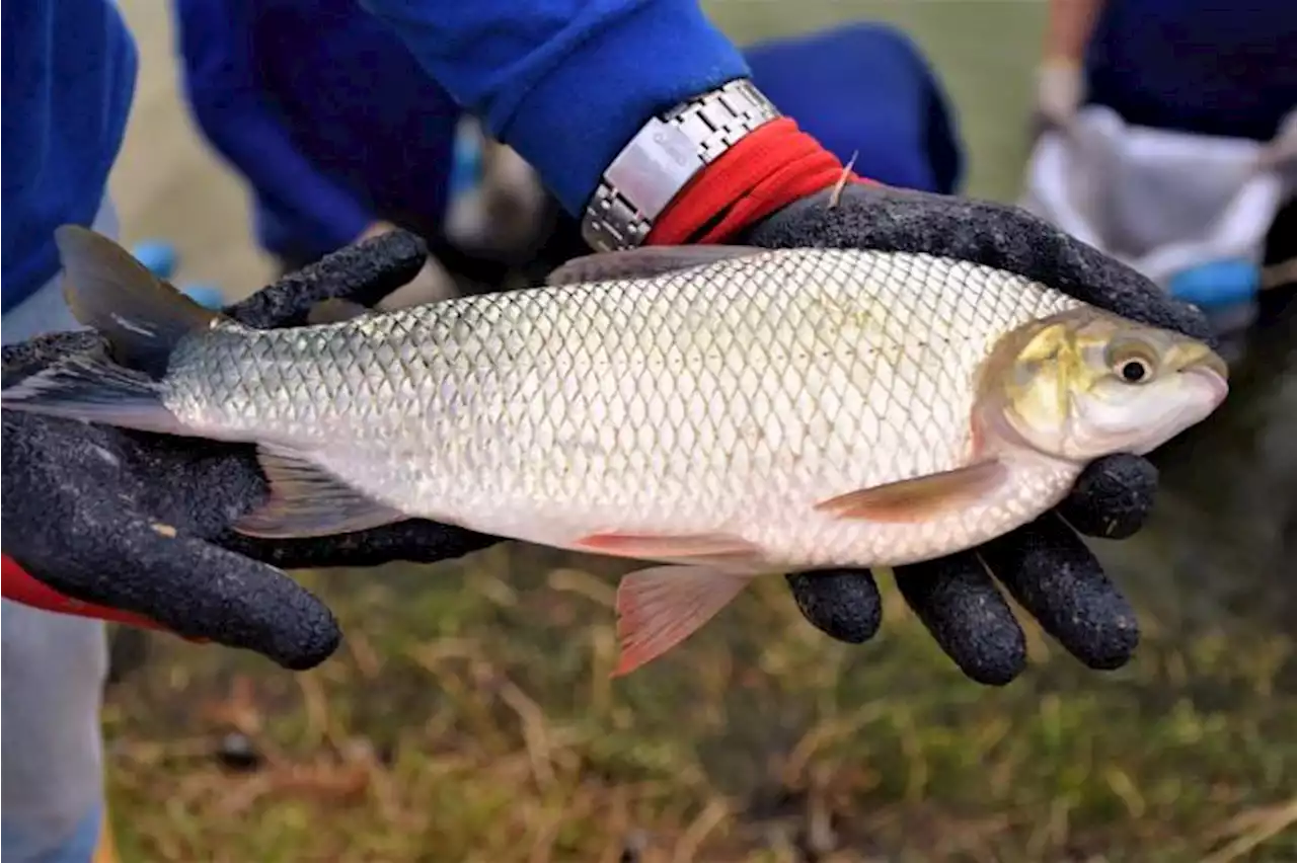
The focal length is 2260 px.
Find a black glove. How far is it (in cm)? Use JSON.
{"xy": [1046, 539], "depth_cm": 69.7}
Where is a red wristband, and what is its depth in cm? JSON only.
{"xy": [749, 184], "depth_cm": 75.1}
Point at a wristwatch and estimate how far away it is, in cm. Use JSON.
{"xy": [670, 161], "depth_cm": 74.6}
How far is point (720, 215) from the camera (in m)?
0.757
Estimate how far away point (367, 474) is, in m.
0.700
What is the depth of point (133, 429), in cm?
70.1
